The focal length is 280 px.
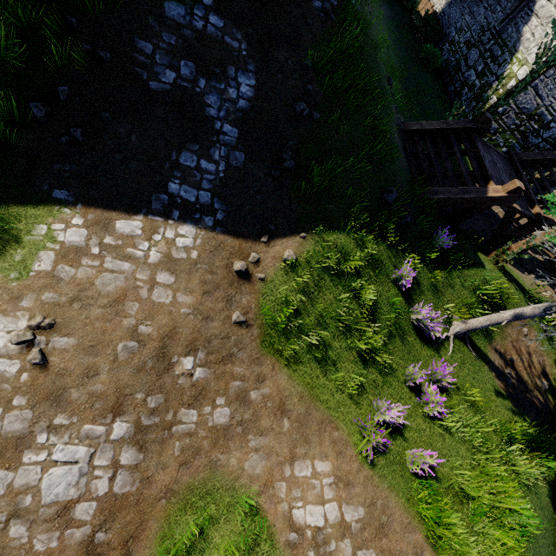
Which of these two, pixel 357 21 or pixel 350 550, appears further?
pixel 357 21

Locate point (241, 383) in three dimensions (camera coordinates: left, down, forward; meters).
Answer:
(0.67, 1.95, 5.15)

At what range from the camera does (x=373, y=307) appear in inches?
255

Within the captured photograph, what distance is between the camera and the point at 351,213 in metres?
6.41

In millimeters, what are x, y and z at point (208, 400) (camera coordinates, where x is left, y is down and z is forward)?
(1214, 2133, 4824)

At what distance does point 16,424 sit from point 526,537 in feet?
31.4

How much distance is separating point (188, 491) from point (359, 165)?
24.1 feet

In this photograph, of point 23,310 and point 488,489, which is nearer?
point 23,310

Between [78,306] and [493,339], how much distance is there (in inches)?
430

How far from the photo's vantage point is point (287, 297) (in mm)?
5758

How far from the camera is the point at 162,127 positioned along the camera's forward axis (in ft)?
17.9

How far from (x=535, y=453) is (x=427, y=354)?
327 cm

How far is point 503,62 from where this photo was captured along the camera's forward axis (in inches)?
637

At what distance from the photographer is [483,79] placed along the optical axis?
56.0 feet

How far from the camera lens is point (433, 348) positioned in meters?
7.48

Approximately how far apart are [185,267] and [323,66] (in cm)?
599

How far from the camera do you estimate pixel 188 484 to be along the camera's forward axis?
14.2ft

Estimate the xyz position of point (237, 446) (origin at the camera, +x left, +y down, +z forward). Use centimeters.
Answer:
(69, 287, 474)

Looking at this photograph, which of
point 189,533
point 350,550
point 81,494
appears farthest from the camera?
point 350,550

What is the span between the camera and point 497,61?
16.5m

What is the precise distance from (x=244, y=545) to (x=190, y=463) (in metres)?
1.38

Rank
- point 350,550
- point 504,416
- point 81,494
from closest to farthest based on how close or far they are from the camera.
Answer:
point 81,494 < point 350,550 < point 504,416

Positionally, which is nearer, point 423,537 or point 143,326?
point 143,326
